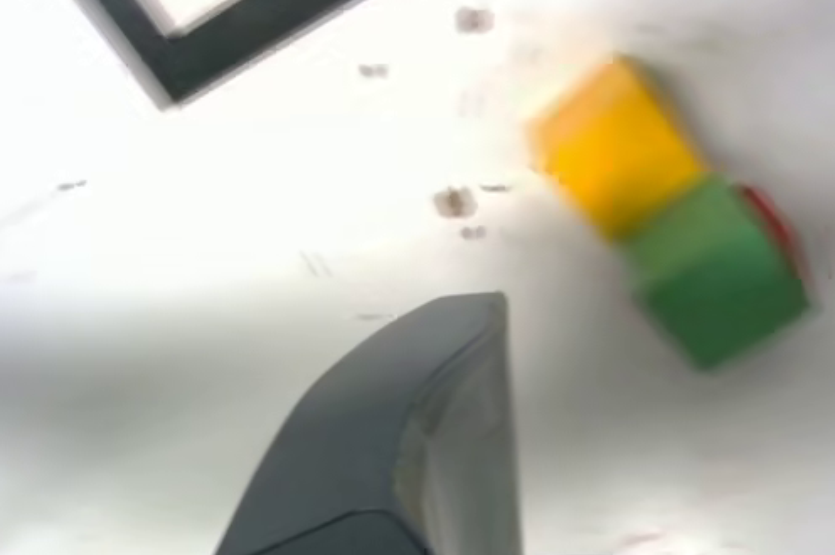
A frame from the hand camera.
<question>Should the camera swing right or left to carry the yellow cube near [608, 142] away from the centre of the view?</question>
<answer>Left.</answer>
<question>In a per-half count of items, which half's total, right or left, does the green cube near [719, 285] add to?</question>
<answer>Right.</answer>
<question>Which half of the photo could you skip when looking for the green cube near [719, 285], left or right?</question>
<answer>Left.</answer>
